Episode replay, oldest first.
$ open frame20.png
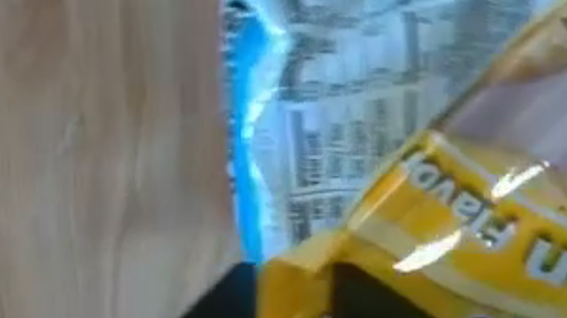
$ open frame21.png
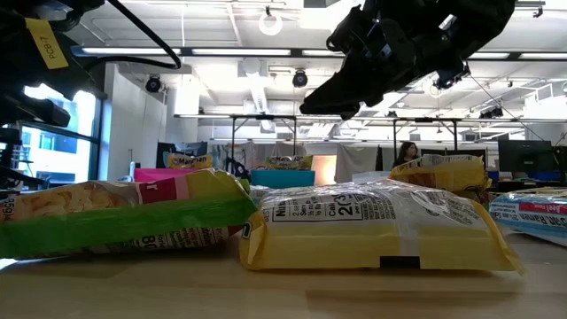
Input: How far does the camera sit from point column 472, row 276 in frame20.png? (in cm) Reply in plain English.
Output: 10.1 centimetres from the camera.
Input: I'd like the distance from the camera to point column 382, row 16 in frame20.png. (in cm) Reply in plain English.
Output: Around 10.6 centimetres.
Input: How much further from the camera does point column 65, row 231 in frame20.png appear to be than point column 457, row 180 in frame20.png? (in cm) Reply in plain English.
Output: It's 3.9 centimetres farther away.
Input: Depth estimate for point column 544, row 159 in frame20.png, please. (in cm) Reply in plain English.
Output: 10.1 centimetres.
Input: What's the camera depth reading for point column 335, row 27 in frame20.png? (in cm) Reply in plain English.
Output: Approximately 10.5 centimetres.
